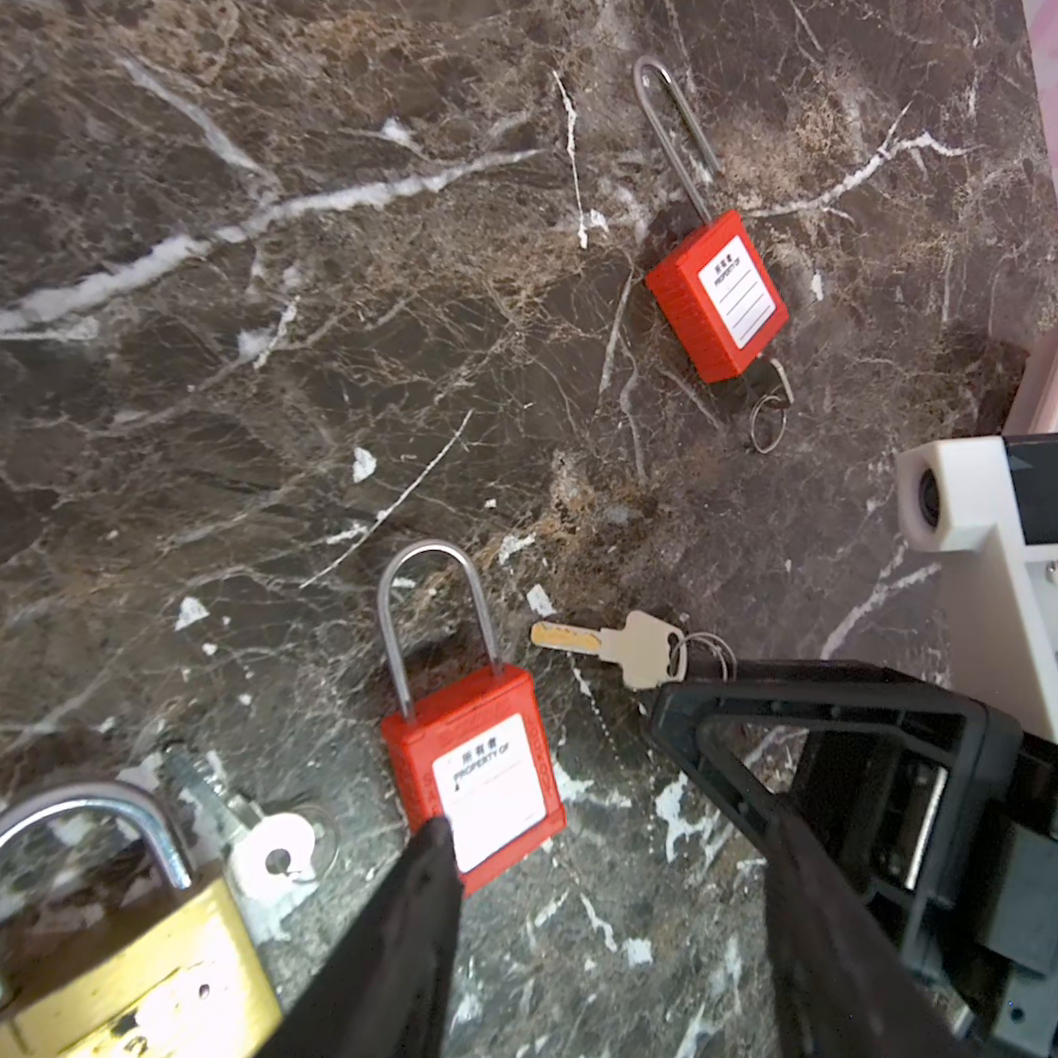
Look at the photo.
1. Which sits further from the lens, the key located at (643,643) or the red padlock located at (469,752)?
The key.
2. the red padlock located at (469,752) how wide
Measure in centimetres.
4.0 centimeters.
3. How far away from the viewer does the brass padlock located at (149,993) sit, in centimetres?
14.0 centimeters.
